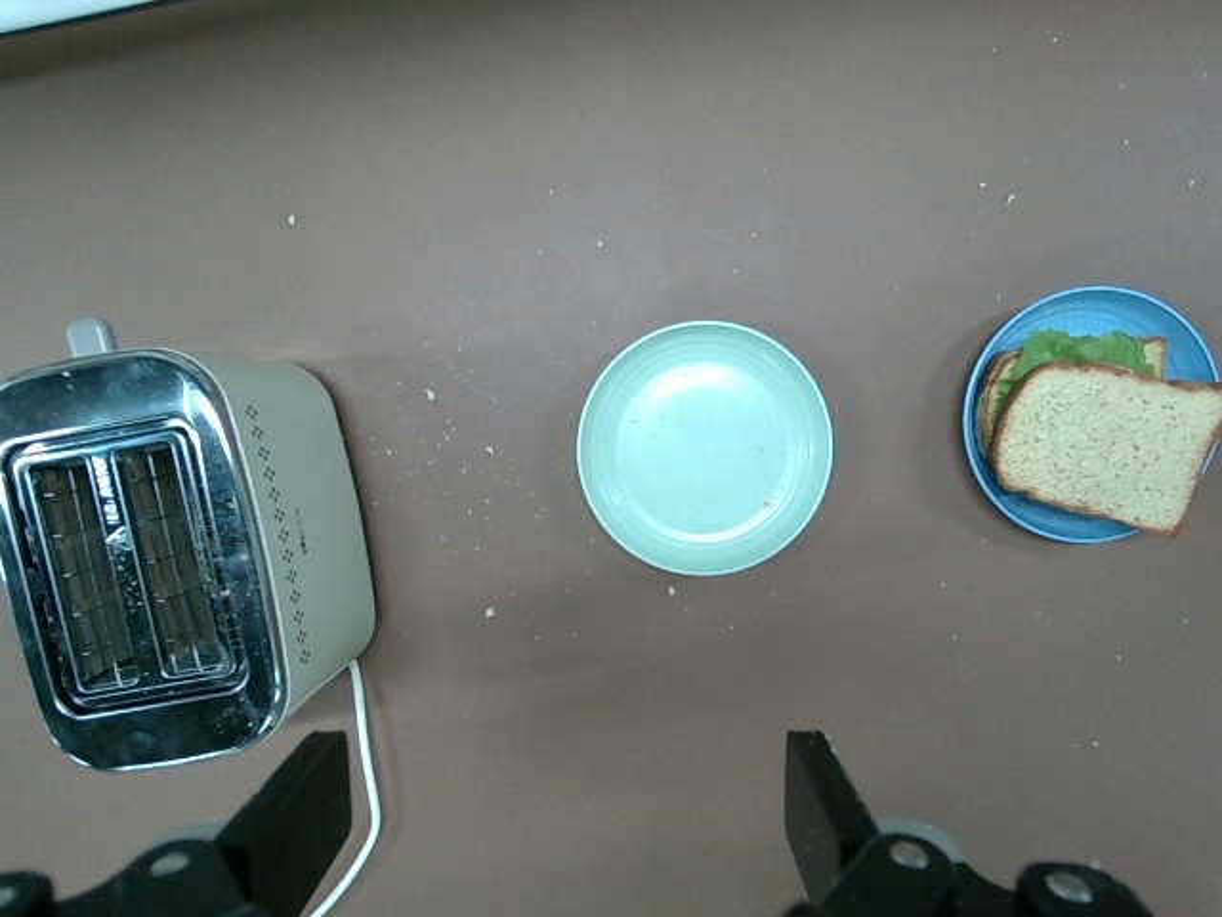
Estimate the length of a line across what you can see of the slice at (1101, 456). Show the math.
Physical size ≈ 10.8 cm
Edge pixels: (1089, 515), (1121, 370)
Size in the image = √((1121 − 1089)² + (515 − 370)²) = 148 px
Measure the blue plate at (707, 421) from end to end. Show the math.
Physical size ≈ 19.9 cm
Edge pixels: (577, 447), (831, 447)
Size in the image = 831 − 577 = 254 px
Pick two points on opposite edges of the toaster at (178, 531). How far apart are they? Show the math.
Physical size ≈ 24.2 cm
Edge pixels: (148, 349), (216, 754)
Size in the image = √((216 − 148)² + (754 − 349)²) = 411 px
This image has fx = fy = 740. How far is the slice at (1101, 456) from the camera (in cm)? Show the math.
Depth = focal length × physical size / size in the image = 740 × 10.8 / 148 = 54.0 cm
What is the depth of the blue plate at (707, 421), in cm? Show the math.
Depth = focal length × physical size / size in the image = 740 × 19.9 / 254 = 58.0 cm
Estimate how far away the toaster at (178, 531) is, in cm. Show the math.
Depth = focal length × physical size / size in the image = 740 × 24.2 / 411 = 43.6 cm
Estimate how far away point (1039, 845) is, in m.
0.623
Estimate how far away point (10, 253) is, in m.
0.601
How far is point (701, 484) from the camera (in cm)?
59.7
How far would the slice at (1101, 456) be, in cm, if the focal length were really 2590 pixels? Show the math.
Depth = focal length × physical size / size in the image = 2590 × 10.8 / 148 = 189.0 cm
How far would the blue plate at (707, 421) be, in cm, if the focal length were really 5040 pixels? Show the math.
Depth = focal length × physical size / size in the image = 5040 × 19.9 / 254 = 394.9 cm
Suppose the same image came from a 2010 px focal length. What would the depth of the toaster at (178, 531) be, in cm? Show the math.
Depth = focal length × physical size / size in the image = 2010 × 24.2 / 411 = 118.4 cm
